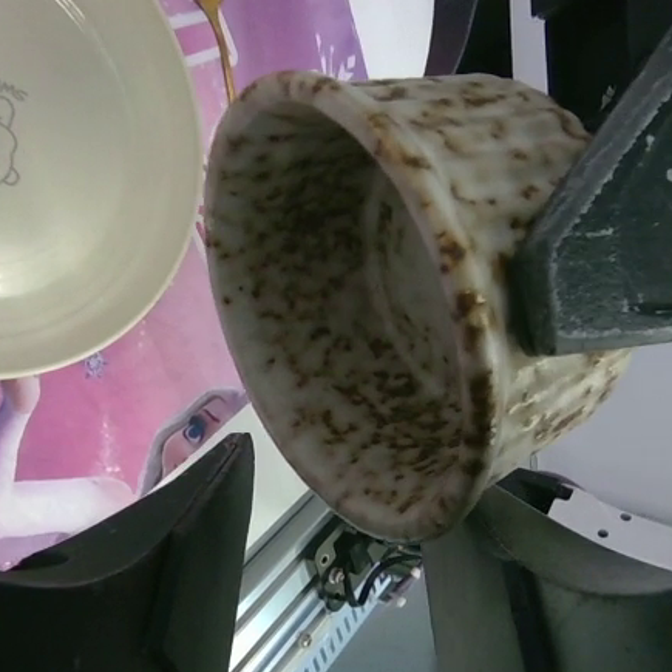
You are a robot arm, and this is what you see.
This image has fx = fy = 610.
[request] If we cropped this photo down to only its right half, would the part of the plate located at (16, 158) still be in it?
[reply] no
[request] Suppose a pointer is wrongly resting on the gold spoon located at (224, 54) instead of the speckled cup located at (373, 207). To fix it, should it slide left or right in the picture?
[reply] right
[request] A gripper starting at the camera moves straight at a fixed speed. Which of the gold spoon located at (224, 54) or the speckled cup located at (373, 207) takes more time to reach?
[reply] the gold spoon
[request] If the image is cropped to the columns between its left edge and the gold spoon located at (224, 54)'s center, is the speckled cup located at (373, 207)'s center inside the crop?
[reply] no
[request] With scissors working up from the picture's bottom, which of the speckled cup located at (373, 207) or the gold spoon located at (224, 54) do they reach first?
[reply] the speckled cup
